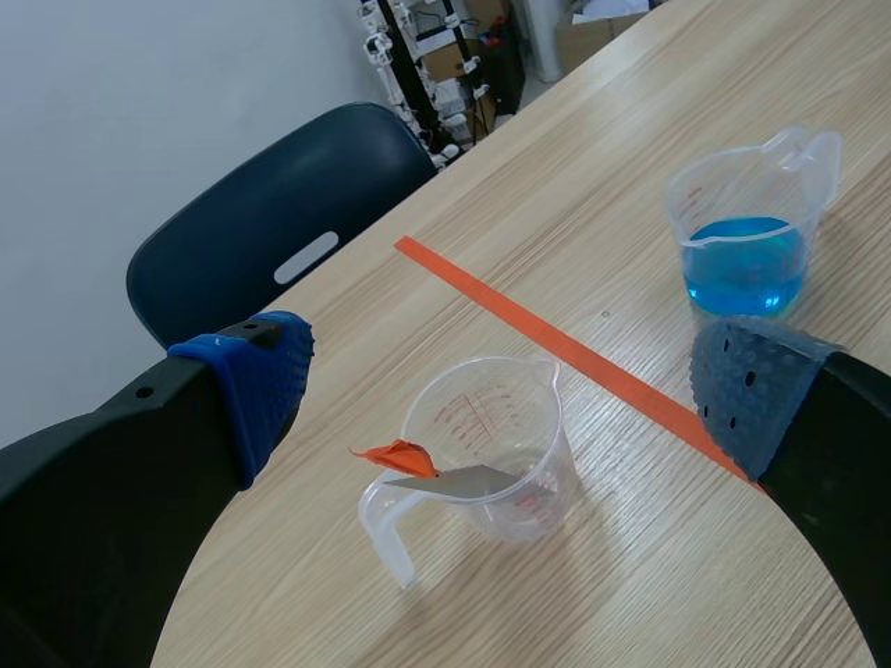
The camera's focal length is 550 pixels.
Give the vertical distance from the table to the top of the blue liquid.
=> approximately 7.5 centimeters
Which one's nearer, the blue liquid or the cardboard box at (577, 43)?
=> the blue liquid
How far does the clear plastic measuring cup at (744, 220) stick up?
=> approximately 8.4 centimeters
